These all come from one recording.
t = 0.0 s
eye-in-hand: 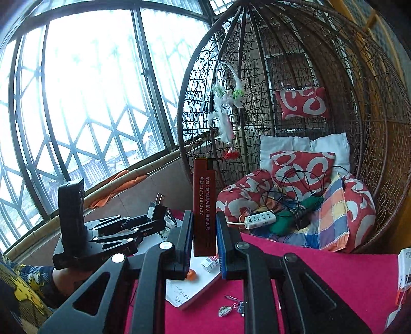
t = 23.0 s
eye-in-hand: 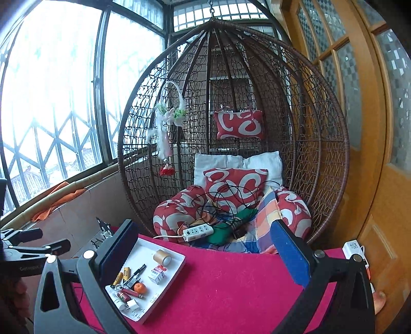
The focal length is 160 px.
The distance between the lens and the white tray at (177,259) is 52.2 centimetres.
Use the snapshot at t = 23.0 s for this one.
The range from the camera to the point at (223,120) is 94.0 centimetres.
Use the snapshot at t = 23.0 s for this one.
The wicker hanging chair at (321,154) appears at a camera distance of 57.4 centimetres.
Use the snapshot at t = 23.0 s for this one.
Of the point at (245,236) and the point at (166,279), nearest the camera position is the point at (166,279).
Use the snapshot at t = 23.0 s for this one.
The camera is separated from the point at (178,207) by 74.0 centimetres.
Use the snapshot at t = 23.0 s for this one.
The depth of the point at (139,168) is 77.3 centimetres.
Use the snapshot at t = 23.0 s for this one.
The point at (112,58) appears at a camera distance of 80.3 centimetres.
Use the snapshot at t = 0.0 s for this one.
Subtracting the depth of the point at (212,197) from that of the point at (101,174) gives 65.6 centimetres.
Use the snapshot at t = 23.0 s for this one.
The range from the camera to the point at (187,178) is 103.3 centimetres.
